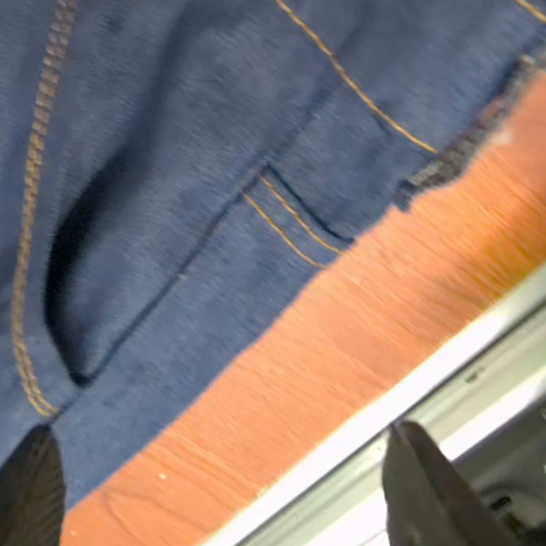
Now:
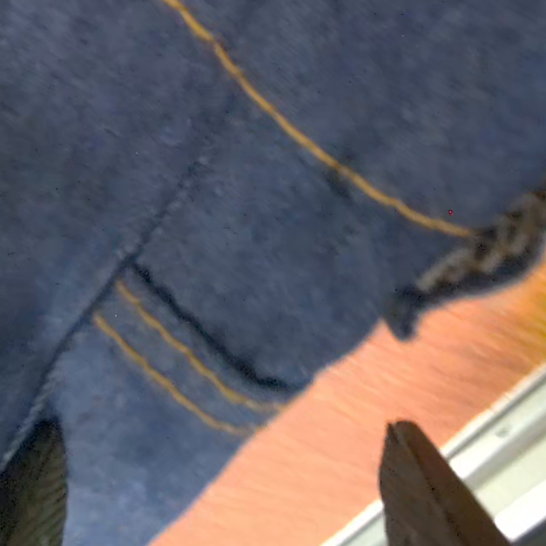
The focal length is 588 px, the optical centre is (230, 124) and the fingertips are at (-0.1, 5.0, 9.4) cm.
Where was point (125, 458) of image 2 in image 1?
[241, 289]
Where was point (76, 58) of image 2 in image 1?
[260, 58]
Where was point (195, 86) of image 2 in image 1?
[317, 77]
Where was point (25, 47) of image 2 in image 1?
[239, 49]
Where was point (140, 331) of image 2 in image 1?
[270, 202]
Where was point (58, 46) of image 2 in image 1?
[254, 51]
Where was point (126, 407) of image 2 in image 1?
[249, 254]
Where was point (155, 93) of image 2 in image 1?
[295, 79]
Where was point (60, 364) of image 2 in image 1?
[218, 225]
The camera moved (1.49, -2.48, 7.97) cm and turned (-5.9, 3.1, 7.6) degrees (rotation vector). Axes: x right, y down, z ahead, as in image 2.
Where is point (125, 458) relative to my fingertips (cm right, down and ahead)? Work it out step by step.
Match in image 1: (241, 289)
Lens distortion: small
Corrected for the turn = (241, 289) rotated by (5.9, -3.1, -7.6) degrees = (227, 225)
Shift in y = 225 − 458 = -233 px
Pixels from centre = 225 − 124 = 101 px
Depth = (focal length × move down − pixels from centre × move ahead) ÷ shift = (588 × (-2.48) − 101 × 7.97) ÷ (-233) = (-1458.24 − 804.97) ÷ (-233) = -2263.21 ÷ (-233) = 9.7 cm
Right of the camera ≈ -1.7 cm
Down from the camera ≈ 5.2 cm
From the fingertips = (right, down, depth) − fingertips = (-1.7, 5.2, 9.7) − (-0.1, 5.0, 9.4) = (-1.6, 0.2, 0.3) cm
Between the fingers? yes
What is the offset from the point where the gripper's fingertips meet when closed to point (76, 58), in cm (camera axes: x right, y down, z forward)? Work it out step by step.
Match in image 1: (260, 58)
Lens distortion: small
Corrected for the turn = (260, 58) rotated by (5.9, -3.1, -7.6) degrees = (215, -5)
Shift in x = 215 − 76 = 139 px
Pixels from centre = 215 − 230 = -15 px
Depth = (focal length × move right − pixels from centre × move ahead) ÷ shift = (588 × 1.49 − (-15) × 7.97) ÷ 139 = (876.12 − (-119.55)) ÷ 139 = 995.67 ÷ 139 = 7.2 cm
Right of the camera = (x − centre x) × depth ÷ focal length = (76 − 230) × 7.2 ÷ 588 = -1.9 cm
Down from the camera = (y − centre y) × depth ÷ focal length = (58 − 124) × 7.2 ÷ 588 = -0.8 cm
From the fingertips = (right, down, depth) − fingertips = (-1.9, -0.8, 7.2) − (-0.1, 5.0, 9.4) = (-1.8, -5.8, -2.2) cm
Between the fingers? no
